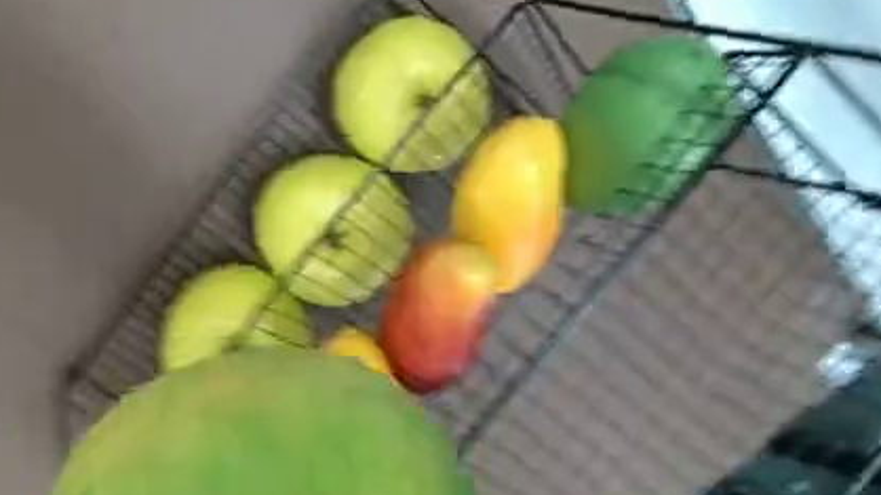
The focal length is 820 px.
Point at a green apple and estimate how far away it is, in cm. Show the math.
Position in the image: (334, 226)
Endpoints: (281, 275), (383, 174)
Size in pixels = √((383 - 281)² + (275 - 174)²) = 144 px
Physical size ≈ 10.2 cm
Depth = focal length × physical size / size in pixels = 820 × 10.2 / 144 = 58.1 cm
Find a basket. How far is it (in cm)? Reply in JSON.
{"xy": [686, 323], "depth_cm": 74.5}
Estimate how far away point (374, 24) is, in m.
0.645
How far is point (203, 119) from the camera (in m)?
0.638
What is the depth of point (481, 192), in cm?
46.6
